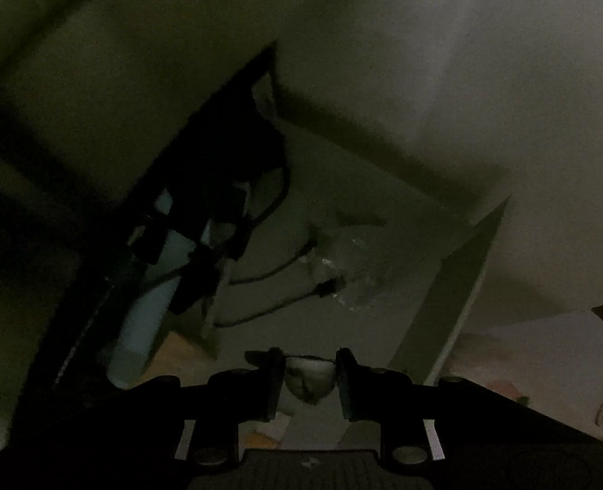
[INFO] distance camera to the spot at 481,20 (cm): 14.6
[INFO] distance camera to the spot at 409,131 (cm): 27.7
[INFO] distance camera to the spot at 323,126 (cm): 34.9
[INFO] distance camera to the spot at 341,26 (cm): 21.3
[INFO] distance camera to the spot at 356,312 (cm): 33.0
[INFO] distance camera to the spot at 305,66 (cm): 27.7
